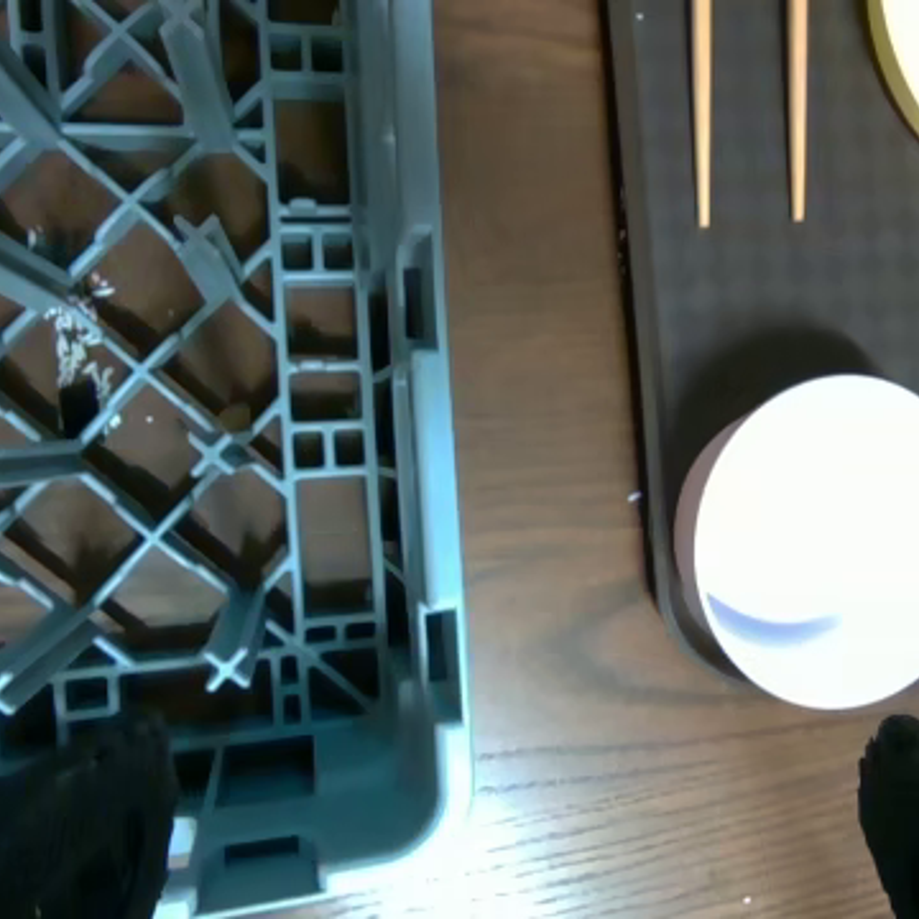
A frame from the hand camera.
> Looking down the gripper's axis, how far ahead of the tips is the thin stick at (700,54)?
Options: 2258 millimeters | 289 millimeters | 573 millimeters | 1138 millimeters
289 millimeters
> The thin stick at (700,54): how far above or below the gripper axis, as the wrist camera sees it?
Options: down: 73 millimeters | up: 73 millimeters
up: 73 millimeters
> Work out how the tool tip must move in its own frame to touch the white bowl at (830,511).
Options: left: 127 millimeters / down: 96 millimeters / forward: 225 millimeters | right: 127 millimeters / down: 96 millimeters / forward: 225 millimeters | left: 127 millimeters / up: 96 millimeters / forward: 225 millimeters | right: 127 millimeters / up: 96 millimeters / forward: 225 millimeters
right: 127 millimeters / down: 96 millimeters / forward: 225 millimeters
